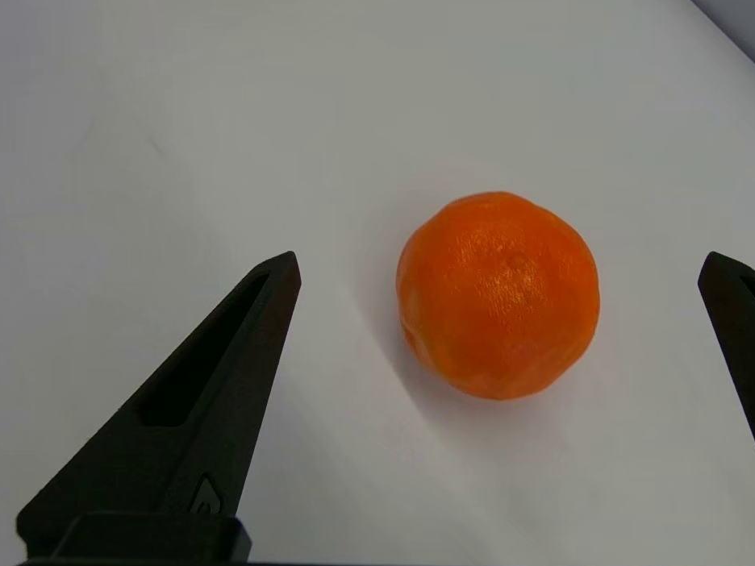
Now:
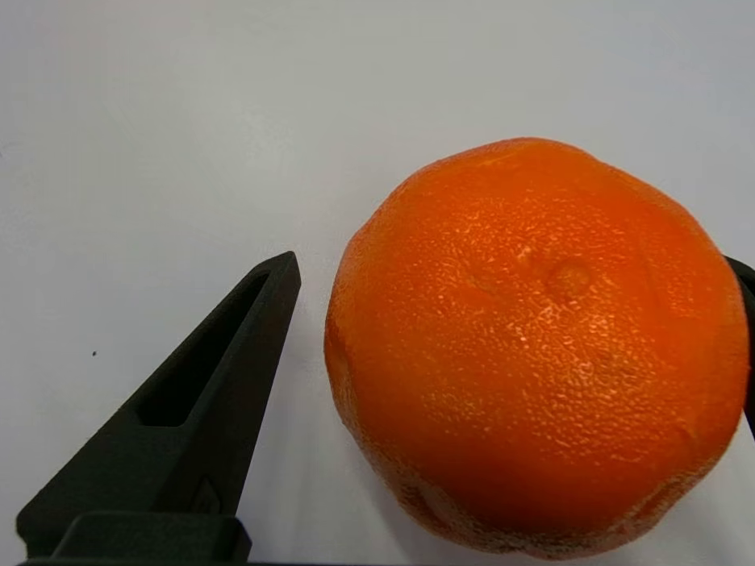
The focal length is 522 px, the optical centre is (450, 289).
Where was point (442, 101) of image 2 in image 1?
[434, 149]
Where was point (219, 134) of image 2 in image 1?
[286, 160]
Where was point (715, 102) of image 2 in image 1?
[615, 166]
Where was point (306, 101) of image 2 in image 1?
[344, 141]
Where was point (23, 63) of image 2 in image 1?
[152, 97]
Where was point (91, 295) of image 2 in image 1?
[208, 259]
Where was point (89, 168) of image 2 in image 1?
[202, 177]
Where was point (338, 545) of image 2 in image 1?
[357, 411]
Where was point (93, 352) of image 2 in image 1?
[212, 294]
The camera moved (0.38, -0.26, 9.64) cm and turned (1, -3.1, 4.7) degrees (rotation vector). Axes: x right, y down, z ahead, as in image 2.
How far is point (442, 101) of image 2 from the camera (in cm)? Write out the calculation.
Same point in image 1: (434, 149)
Lens distortion: small
Without the rotation = (434, 149) rotated by (-1, 3.1, -4.7) degrees = (451, 159)
Parallax in y = 159 − 101 = 58 px
Pixels from centre = 159 − 289 = -130 px
Depth = (focal length × move down − pixels from centre × move ahead) / parallax = (522 × (-0.26) − (-130) × 9.64) / 58 = (-135.72 − (-1253.2)) / 58 = 1117.48 / 58 = 19.3 cm
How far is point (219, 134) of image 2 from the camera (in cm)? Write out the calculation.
Same point in image 1: (286, 160)
Lens distortion: small
Without the rotation = (286, 160) rotated by (-1, 3.1, -4.7) degrees = (308, 184)
Parallax in x = 308 − 219 = 89 px
Pixels from centre = 308 − 450 = -142 px
Depth = (focal length × move right − pixels from centre × move ahead) / parallax = (522 × 0.38 − (-142) × 9.64) / 89 = (198.36 − (-1368.88)) / 89 = 1567.24 / 89 = 17.6 cm
